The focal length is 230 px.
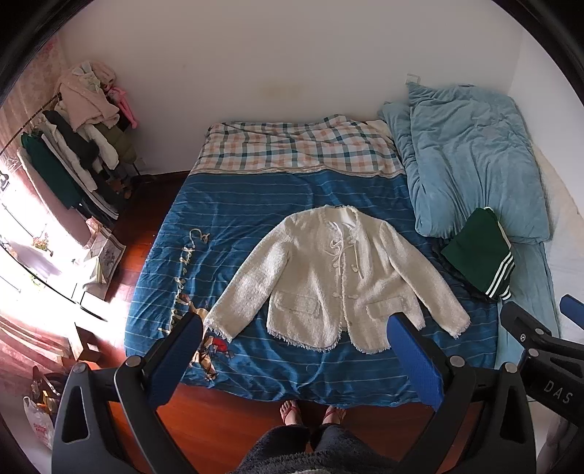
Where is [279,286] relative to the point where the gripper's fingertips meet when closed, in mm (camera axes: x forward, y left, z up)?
(590, 45, -95)

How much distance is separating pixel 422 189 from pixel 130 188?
228.0cm

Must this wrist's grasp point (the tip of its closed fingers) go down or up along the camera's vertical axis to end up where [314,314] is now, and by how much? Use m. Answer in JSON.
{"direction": "down", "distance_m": 0.175}

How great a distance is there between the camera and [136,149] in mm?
1459

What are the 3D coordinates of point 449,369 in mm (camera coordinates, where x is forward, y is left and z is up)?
(61, -61, -48)

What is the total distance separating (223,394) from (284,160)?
121.0 centimetres

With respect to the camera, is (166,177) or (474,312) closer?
(474,312)

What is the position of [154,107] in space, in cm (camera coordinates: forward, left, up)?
(114.4, 99.7, 99.8)

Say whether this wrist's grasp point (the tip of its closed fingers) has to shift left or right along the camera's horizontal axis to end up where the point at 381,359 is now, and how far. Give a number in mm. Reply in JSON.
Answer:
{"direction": "right", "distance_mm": 260}

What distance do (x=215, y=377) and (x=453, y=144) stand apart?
1363 millimetres

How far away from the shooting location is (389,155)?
3.326 ft

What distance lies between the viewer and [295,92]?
1.089 metres

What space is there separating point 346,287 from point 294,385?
348 millimetres

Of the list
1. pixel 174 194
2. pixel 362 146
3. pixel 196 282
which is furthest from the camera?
pixel 174 194

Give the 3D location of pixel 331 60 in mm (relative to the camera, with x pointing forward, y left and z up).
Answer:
(888, -207, 1005)

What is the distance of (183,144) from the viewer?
4.780ft

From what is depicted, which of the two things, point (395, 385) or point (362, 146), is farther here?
point (362, 146)

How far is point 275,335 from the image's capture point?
0.623m

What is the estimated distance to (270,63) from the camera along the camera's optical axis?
934 millimetres

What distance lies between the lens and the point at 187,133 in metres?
1.369

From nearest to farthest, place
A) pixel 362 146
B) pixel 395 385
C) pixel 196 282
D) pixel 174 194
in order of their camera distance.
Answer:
1. pixel 395 385
2. pixel 196 282
3. pixel 362 146
4. pixel 174 194

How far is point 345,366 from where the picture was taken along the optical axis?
56.1cm

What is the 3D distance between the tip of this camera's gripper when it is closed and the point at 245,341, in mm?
569

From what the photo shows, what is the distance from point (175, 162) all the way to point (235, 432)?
1.953 metres

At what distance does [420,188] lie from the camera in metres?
0.818

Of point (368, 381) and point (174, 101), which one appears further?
point (174, 101)

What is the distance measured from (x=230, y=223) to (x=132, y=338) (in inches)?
24.34
